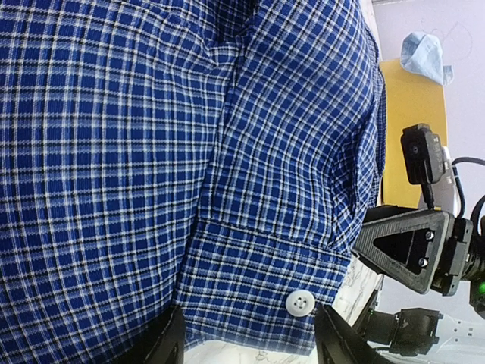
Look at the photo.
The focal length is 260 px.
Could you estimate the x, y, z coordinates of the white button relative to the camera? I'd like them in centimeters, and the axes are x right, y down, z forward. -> (2.3, 5.0, 10.2)
